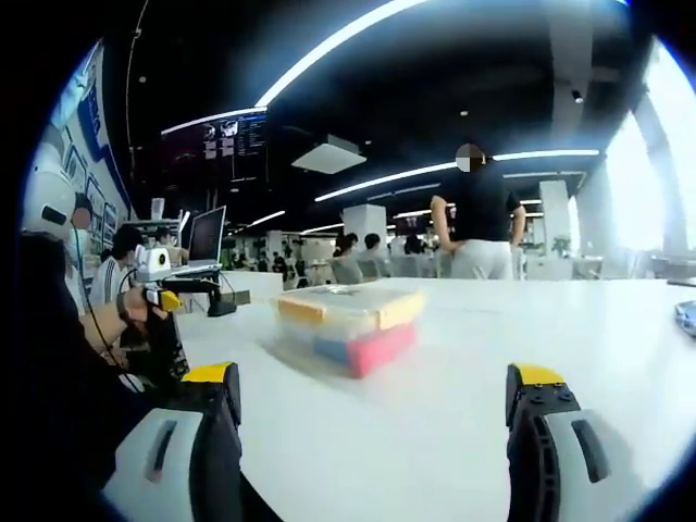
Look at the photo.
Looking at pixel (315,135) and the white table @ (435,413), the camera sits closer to the white table @ (435,413).
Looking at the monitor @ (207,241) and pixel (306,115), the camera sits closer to the monitor @ (207,241).
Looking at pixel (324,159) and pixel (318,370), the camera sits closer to pixel (318,370).
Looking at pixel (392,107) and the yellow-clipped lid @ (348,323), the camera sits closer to the yellow-clipped lid @ (348,323).
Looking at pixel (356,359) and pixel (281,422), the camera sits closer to pixel (281,422).
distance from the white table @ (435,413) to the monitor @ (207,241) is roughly 41.6 inches
